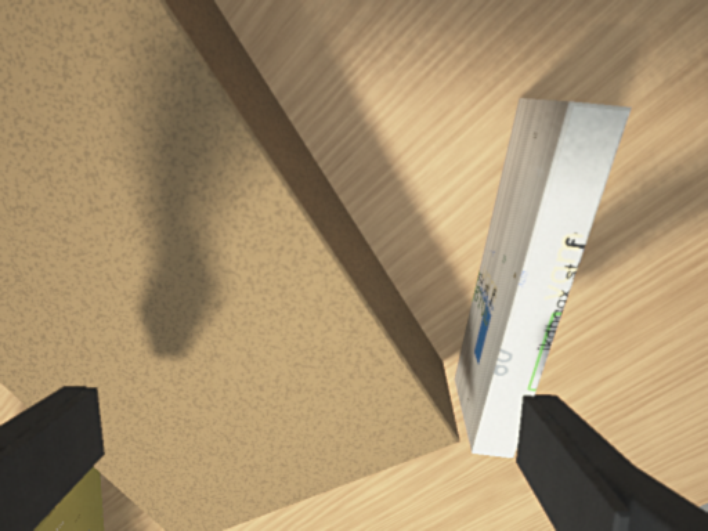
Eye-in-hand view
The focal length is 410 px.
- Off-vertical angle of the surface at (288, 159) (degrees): 0
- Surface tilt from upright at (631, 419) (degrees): 90
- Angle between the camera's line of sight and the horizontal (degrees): 66
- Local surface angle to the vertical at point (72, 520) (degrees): 0
